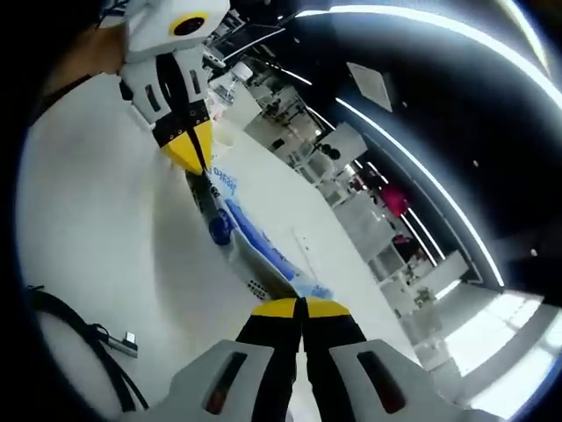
Measured from the camera, the point at x=377, y=83 is 2.36 m away.
The distance from the camera to the point at x=274, y=128 is 4.54 m.
The point at x=266, y=72 has a depth from the camera of 4.20 m.
The straight-line distance between the point at x=444, y=260 and the point at x=266, y=72 is 7.55 m.
The camera is separated from the point at x=269, y=279 by 0.12 m.
